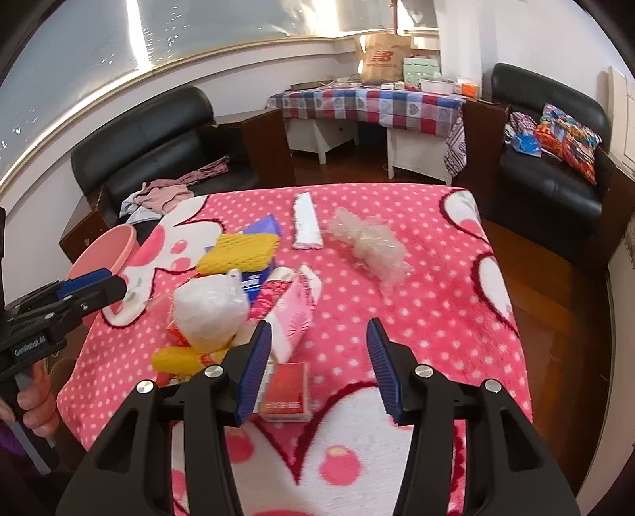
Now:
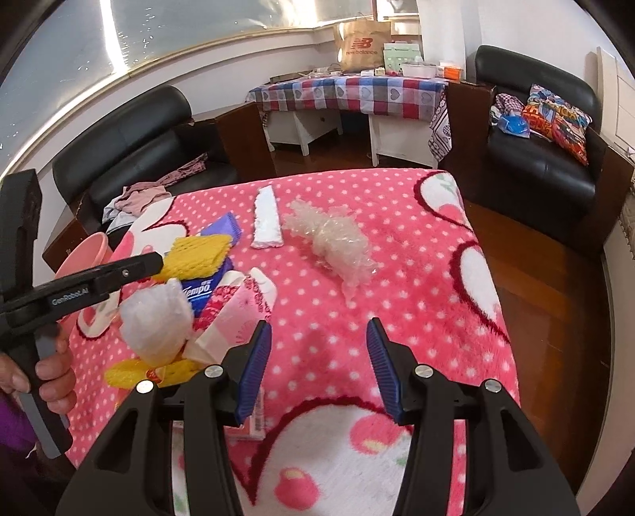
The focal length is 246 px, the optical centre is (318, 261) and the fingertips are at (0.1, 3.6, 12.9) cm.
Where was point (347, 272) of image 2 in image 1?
[386, 273]
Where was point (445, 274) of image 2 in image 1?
[466, 278]
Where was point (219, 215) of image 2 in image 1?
[257, 216]
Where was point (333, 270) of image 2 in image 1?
[371, 272]
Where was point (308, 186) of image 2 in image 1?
[344, 196]
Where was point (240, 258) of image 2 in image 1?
[281, 257]
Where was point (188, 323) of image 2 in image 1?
[245, 312]
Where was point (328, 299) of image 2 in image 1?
[367, 297]
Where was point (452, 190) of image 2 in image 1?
[471, 207]
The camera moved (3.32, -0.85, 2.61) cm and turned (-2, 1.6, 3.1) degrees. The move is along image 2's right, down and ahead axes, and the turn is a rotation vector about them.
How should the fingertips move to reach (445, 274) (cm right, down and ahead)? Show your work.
Match in image 1: (466, 278)
Lens distortion: too large to triangulate
Depth ≈ 18.6 cm
Right of the camera ≈ 10.6 cm
Down from the camera ≈ 1.0 cm
From the fingertips = (right, down, depth) - fingertips = (10.6, 1.0, 18.6) - (0.1, 3.6, 12.9) = (10.5, -2.6, 5.7) cm
Is that point where the fingertips would close? no
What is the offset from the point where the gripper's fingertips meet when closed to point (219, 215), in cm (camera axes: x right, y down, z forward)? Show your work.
Match in image 1: (257, 216)
Lens distortion: too large to triangulate
Depth ≈ 31.7 cm
Right of the camera ≈ -13.7 cm
Down from the camera ≈ -6.4 cm
From the fingertips = (right, down, depth) - fingertips = (-13.7, -6.4, 31.7) - (0.1, 3.6, 12.9) = (-13.8, -10.0, 18.8) cm
Is that point where the fingertips would close? no
